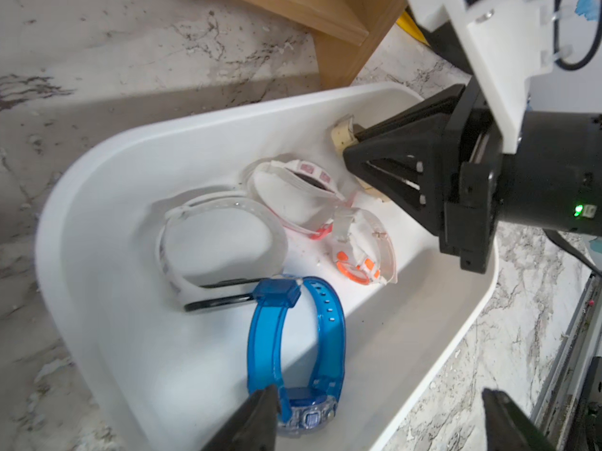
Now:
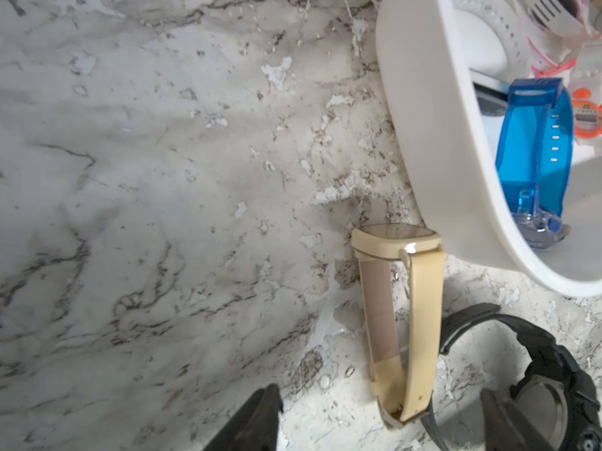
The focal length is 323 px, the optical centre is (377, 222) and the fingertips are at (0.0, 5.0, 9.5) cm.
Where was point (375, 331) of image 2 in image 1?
out of view
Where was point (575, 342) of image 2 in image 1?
out of view
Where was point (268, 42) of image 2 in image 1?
out of view
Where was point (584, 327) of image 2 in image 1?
[406, 448]
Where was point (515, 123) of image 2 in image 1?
[262, 324]
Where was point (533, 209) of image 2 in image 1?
[288, 411]
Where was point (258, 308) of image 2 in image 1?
out of view
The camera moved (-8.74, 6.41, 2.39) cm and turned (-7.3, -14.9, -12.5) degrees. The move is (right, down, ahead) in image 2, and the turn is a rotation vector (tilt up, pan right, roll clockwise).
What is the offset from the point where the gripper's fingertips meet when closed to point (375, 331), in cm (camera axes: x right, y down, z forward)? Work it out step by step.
In image 1: out of view, so can't triangulate
Depth by eye ≈ 14.2 cm
Right of the camera ≈ -0.1 cm
Down from the camera ≈ 4.5 cm
From the fingertips = (right, down, depth) − fingertips = (-0.1, 4.5, 14.2) − (0.0, 5.0, 9.5) = (-0.1, -0.5, 4.7) cm
Between the fingers? no
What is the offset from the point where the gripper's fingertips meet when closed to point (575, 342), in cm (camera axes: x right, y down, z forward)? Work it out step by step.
In image 1: out of view, so can't triangulate
Depth by eye ≈ 21.3 cm
Right of the camera ≈ 13.1 cm
Down from the camera ≈ 7.4 cm
From the fingertips = (right, down, depth) − fingertips = (13.1, 7.4, 21.3) − (0.0, 5.0, 9.5) = (13.1, 2.4, 11.8) cm
Between the fingers? no
